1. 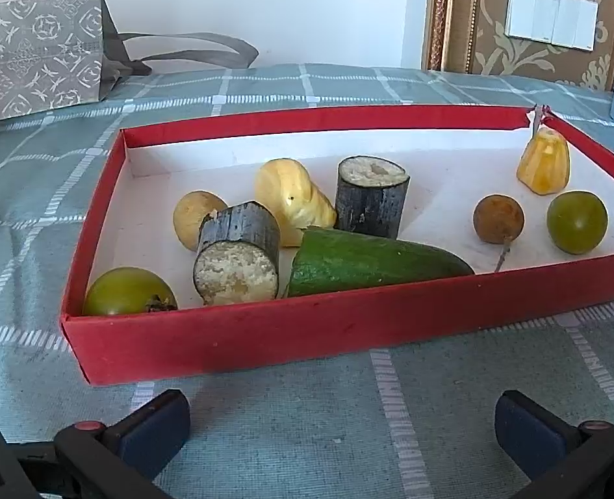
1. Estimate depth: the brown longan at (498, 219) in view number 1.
23.9 cm
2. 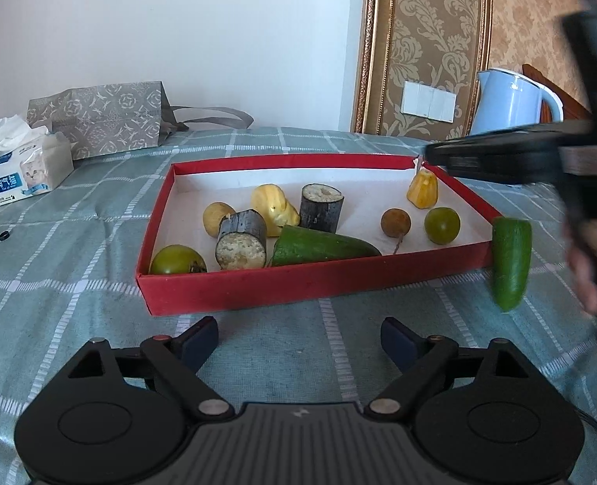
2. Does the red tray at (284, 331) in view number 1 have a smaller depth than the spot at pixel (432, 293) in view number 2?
yes
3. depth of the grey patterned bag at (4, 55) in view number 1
41.0 cm
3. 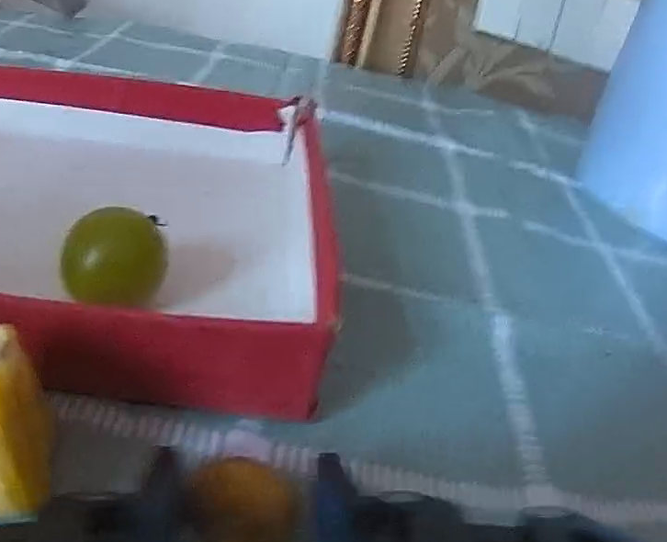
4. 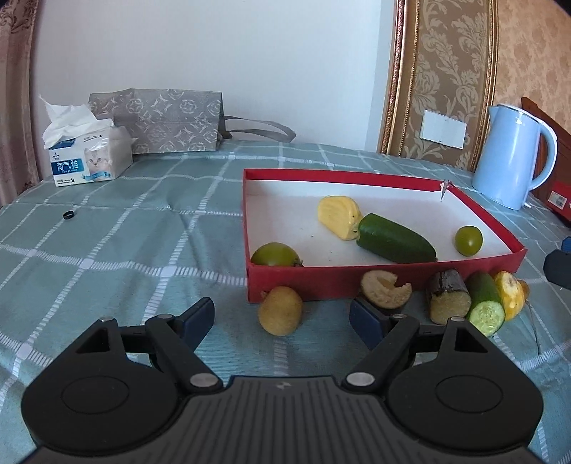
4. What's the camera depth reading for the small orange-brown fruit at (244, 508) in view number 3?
12.6 cm
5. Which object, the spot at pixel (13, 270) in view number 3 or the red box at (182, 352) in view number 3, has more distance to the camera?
the spot at pixel (13, 270) in view number 3
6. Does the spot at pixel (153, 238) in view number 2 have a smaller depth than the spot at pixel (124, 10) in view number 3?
yes
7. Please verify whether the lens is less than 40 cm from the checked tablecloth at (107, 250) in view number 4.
yes
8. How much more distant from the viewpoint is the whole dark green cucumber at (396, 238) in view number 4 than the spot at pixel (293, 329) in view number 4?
6.2 cm
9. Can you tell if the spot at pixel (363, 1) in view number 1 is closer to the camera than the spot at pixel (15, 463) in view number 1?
no
